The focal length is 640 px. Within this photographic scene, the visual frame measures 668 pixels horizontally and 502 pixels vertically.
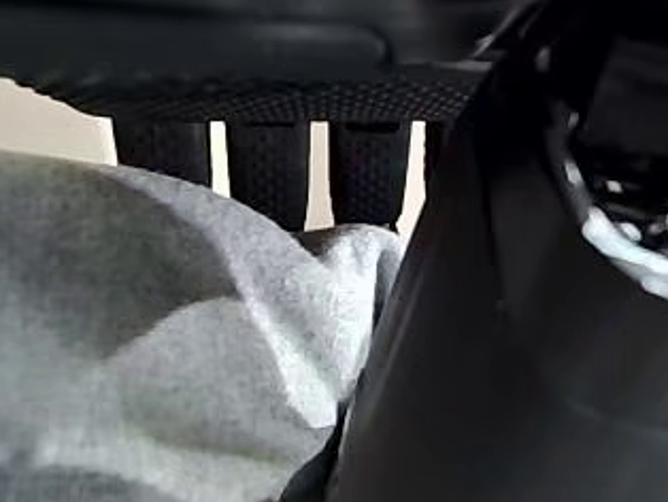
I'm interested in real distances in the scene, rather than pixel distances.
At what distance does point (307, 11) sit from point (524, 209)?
0.028 m

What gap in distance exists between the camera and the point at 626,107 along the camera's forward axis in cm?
6.3

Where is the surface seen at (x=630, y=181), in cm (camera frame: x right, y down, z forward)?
(3.2, -0.7, 6.8)

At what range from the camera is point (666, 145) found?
0.066 m

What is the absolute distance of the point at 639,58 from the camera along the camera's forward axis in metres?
0.059

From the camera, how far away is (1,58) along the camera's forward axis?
0.202 feet

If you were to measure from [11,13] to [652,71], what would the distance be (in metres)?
0.060

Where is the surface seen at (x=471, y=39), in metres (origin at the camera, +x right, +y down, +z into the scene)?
(0.014, -0.022, 0.063)

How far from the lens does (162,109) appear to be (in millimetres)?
79

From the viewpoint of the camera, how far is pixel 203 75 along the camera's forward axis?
0.069 meters

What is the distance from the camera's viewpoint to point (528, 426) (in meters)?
0.070

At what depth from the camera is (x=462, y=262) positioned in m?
0.071

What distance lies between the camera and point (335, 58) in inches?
2.55

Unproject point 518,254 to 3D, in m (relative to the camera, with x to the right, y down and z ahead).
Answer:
(0.019, 0.000, 0.065)

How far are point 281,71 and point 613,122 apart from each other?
0.035 m

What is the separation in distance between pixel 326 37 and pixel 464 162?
0.068ft

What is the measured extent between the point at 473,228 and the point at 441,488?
0.108 ft
